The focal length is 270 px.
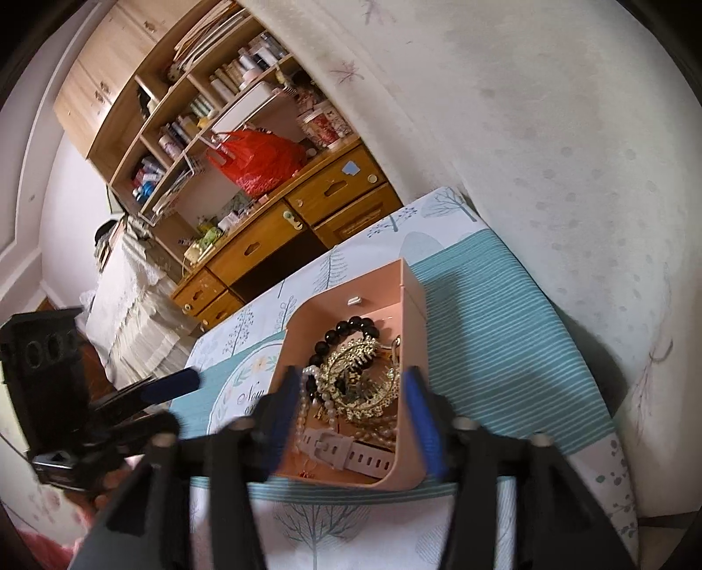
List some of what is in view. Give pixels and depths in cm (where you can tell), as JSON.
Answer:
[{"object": "loose watch strap", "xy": [351, 451], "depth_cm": 13.2}, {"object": "pearl strand", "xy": [306, 403]}]

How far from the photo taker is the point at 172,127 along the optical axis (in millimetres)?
945

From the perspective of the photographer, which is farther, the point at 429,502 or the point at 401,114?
the point at 401,114

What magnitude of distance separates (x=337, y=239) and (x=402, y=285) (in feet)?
2.815

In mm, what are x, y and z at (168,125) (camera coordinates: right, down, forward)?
(-973, -937, 939)

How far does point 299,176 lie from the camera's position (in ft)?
2.906

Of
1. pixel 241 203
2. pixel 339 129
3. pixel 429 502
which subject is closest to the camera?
pixel 429 502

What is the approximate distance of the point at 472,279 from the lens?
23.2 cm

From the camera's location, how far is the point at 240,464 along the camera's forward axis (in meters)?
0.062

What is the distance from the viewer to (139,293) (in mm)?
1175

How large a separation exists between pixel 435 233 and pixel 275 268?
0.919 metres

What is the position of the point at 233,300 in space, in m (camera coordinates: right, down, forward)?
(-0.573, -0.006, 1.208)

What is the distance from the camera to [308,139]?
3.858 ft

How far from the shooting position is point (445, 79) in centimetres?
10.6

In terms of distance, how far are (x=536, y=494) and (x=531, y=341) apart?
0.471 feet

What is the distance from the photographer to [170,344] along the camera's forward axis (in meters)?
1.255

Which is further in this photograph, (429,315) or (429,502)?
(429,315)

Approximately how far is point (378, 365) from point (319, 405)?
0.064 m
